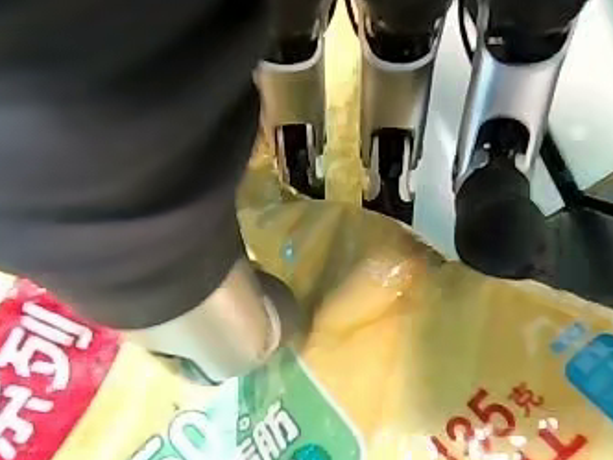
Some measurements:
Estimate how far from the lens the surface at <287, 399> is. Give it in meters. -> 0.109 m
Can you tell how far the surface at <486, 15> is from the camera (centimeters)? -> 11.9 cm
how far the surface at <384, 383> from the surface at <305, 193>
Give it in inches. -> 3.0 in
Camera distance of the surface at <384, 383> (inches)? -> 4.2 in
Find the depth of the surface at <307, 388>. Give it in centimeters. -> 10.9 cm
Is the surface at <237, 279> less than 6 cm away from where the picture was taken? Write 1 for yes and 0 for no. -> 0
